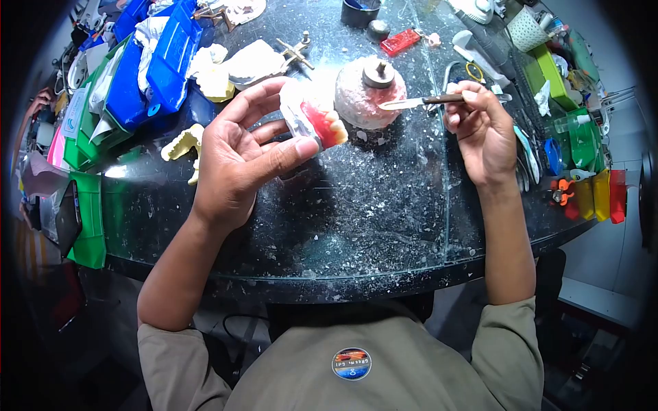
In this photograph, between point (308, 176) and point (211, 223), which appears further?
point (308, 176)

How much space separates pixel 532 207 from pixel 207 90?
0.529 m

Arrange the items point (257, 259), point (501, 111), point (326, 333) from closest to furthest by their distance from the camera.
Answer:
1. point (501, 111)
2. point (257, 259)
3. point (326, 333)

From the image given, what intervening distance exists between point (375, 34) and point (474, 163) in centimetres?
20.6

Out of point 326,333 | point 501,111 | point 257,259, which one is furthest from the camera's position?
point 326,333

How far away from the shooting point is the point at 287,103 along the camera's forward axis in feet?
0.443

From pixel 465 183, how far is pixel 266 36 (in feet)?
1.110

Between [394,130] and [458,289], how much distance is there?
1260 millimetres

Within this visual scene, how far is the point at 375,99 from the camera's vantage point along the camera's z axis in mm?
175

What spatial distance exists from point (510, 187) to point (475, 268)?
13.7 cm

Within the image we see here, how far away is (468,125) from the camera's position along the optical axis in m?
0.201

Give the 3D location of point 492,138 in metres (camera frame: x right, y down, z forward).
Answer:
(0.150, -0.060, 0.152)

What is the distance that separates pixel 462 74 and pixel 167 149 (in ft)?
1.395

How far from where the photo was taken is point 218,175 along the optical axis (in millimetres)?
132

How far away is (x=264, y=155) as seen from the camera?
0.132 meters

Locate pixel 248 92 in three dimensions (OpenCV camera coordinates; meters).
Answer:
(-0.071, -0.090, 0.148)

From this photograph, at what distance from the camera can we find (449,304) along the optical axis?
3.566 feet

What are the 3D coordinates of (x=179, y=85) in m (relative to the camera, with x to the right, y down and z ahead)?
(-0.207, -0.154, 0.192)

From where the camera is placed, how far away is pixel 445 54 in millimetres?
236

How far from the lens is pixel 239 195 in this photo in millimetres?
132

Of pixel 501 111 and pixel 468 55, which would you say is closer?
pixel 501 111

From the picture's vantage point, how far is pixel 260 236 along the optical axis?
22.0cm

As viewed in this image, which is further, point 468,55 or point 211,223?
point 468,55
